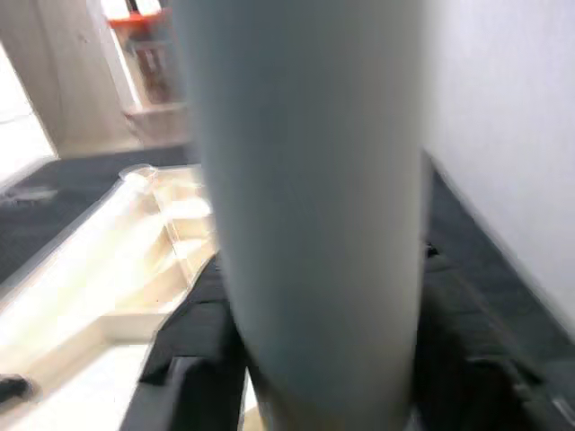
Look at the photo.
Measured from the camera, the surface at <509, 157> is 38.7 centimeters away.
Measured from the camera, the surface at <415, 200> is 5.7 centimeters away.
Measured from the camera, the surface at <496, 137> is 40.9 centimeters away.
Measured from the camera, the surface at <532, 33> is 32.8 centimeters away.
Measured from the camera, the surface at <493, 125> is 41.3 centimeters away.
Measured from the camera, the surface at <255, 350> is 6.2 centimeters away.
